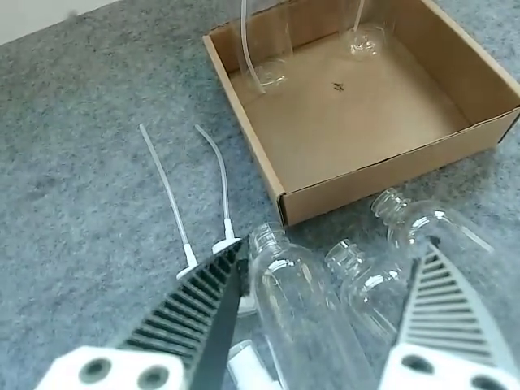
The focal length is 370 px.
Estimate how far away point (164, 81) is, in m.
0.31
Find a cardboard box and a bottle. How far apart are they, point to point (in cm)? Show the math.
Cardboard box: pixel (434, 101), depth: about 25.8 cm
Bottle: pixel (318, 353), depth: about 19.3 cm
Difference in the image plane: about 17.4 cm
Depth difference = 25.8 - 19.3 = 6.5 cm
Straight-line distance = sqrt(difference in the image plane^2 + depth difference^2) = sqrt(17.4^2 + 6.5^2) = 18.6 cm
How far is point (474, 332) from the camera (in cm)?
7.9
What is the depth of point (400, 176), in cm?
22.2
